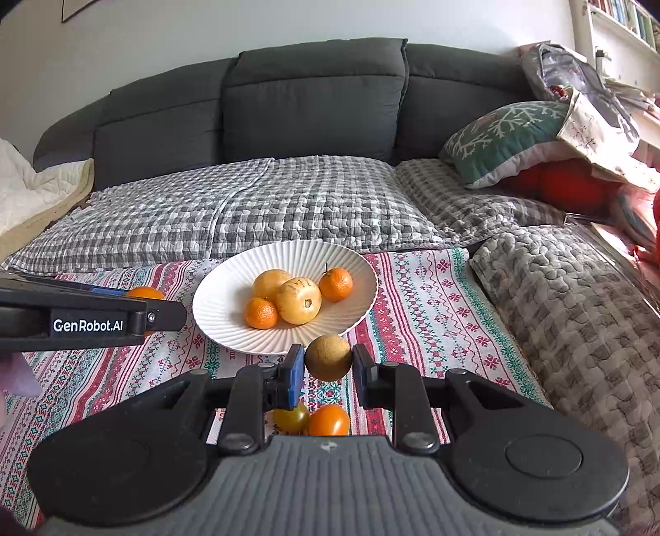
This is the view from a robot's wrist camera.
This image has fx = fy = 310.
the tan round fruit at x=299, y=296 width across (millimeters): 50
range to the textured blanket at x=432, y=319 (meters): 0.336
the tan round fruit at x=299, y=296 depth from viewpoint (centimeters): 32.2
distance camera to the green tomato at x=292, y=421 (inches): 9.0
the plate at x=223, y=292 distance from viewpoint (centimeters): 37.0
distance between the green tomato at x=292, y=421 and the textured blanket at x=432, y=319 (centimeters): 19.6
